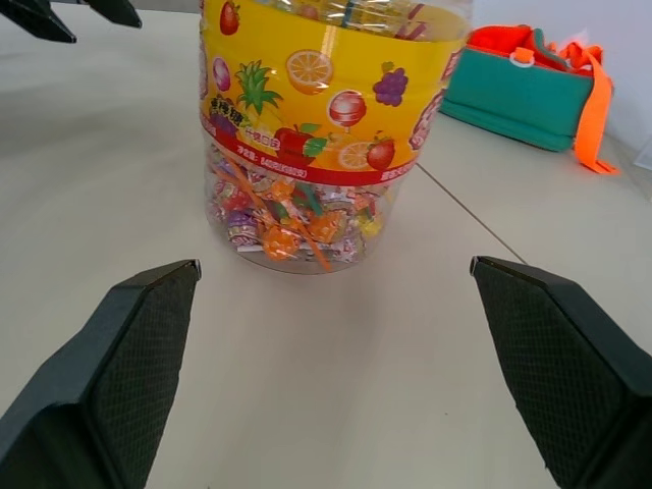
Out of pixel (69,386) and pixel (349,36), which is closer in?

pixel (69,386)

What depth would a depth sensor at the camera report for pixel (155,379)? Measure in centimetres. A rough figure will do. Number only.

7

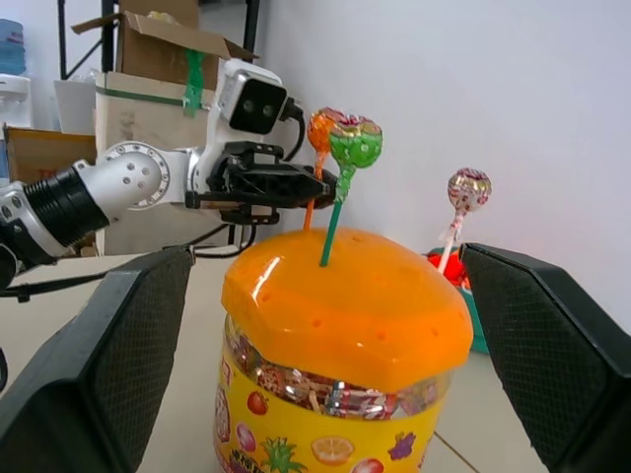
Out of pixel (445,330) and pixel (145,128), which is closer in?

pixel (445,330)

What depth would a depth sensor at the camera report for pixel (223,427)? Measure in centimetres. A rough figure will do. Number only.

25

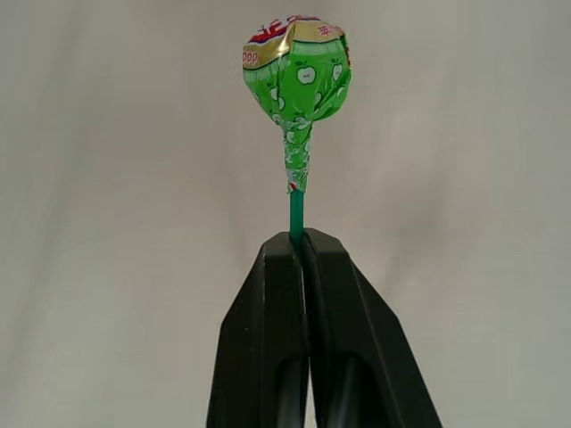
Out of pixel (441,225) and pixel (264,52), which is closer in?

pixel (264,52)

What depth would a depth sensor at the camera report for pixel (260,98)? Measure in centimetres. A rough figure will do. Number only.

9

